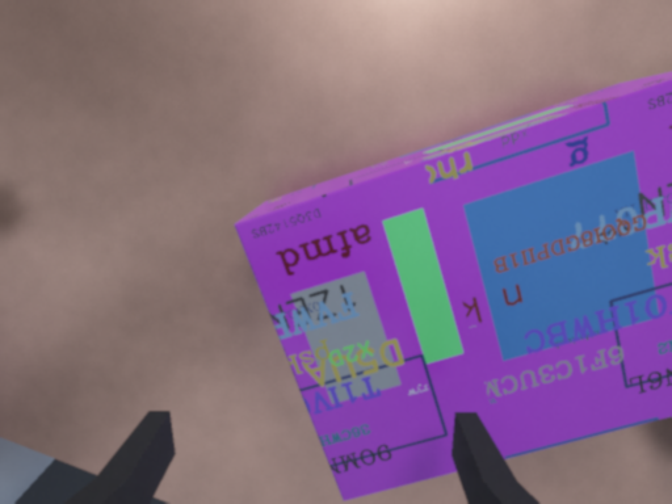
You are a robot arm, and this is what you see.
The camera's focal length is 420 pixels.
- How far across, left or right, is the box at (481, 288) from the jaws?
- right by 6.2 cm
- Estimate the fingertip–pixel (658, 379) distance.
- about 13.7 cm
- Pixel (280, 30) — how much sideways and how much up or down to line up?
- left by 1.9 cm, up by 14.6 cm
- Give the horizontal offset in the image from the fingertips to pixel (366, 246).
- right by 1.9 cm
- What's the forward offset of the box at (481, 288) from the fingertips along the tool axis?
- about 2.7 cm
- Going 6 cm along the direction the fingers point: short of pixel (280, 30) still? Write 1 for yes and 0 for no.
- 1
